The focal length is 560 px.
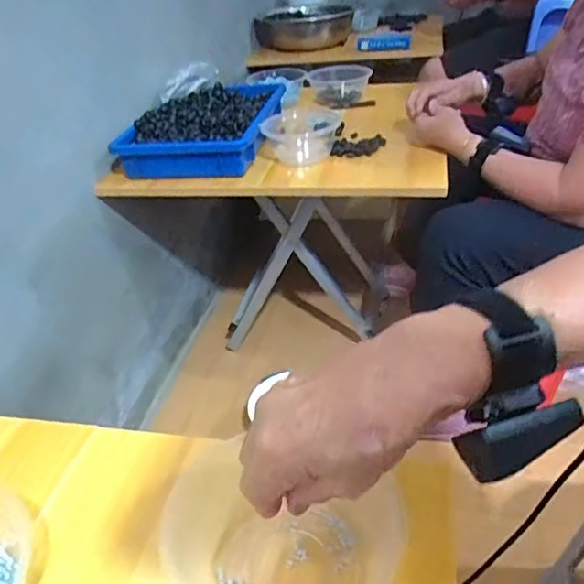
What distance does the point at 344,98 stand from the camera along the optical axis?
1.30m

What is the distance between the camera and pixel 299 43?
1.83 metres

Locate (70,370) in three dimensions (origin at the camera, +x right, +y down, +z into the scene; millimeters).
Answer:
(-372, 131, 933)

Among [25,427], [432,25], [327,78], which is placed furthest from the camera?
[432,25]

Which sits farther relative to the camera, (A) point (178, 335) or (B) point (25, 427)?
(A) point (178, 335)

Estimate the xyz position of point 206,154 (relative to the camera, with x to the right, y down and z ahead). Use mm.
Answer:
(-144, -231, 934)

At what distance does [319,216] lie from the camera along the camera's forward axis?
142.2 cm

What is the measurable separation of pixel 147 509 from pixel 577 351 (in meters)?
0.32

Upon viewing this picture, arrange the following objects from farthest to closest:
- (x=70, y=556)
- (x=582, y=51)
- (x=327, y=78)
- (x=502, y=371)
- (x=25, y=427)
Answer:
(x=327, y=78)
(x=582, y=51)
(x=25, y=427)
(x=70, y=556)
(x=502, y=371)

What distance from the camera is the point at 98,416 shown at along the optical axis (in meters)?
1.01

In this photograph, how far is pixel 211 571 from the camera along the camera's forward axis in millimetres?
361

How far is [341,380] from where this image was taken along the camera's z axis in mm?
299

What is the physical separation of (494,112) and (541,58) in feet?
0.40

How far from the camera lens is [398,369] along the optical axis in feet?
0.96

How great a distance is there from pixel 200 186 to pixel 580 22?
666 mm

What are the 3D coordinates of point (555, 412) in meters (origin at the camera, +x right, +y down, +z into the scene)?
(0.149, 0.068, 0.315)

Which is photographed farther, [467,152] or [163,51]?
[163,51]

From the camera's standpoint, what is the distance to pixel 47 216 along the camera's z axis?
0.86 metres

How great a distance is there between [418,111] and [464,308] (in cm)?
77.7

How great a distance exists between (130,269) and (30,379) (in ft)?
1.25

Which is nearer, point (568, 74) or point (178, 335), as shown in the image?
point (568, 74)

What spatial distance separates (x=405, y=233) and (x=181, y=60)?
0.71 m

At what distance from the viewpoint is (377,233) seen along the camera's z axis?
1.45 m
